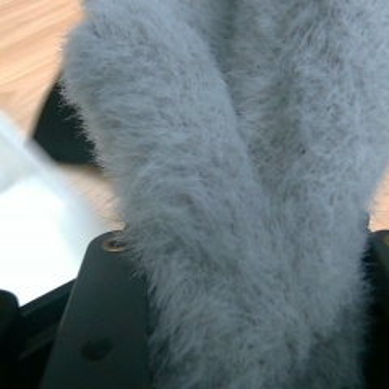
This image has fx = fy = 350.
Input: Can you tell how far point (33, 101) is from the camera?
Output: Somewhere near 11.7 inches.
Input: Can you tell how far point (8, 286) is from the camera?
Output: Somewhere near 9.6 inches.
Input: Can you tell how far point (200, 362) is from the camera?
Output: Somewhere near 2.4 inches.
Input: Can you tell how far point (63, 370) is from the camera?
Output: Somewhere near 1.9 inches.
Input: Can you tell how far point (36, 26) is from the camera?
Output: Somewhere near 12.6 inches.
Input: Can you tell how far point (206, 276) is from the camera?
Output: Somewhere near 2.6 inches.
